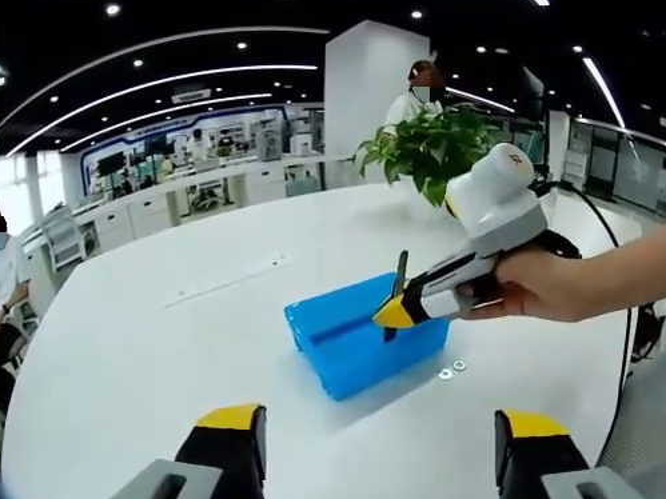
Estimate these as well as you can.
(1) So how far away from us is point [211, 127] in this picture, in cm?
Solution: The depth is 490.2 cm.
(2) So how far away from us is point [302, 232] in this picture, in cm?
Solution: The depth is 71.9 cm.
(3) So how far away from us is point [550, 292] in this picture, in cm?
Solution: The depth is 16.5 cm.
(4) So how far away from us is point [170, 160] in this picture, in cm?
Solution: The depth is 453.8 cm.
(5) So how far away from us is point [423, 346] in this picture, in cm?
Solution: The depth is 28.3 cm.
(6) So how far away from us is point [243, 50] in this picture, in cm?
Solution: The depth is 337.3 cm.
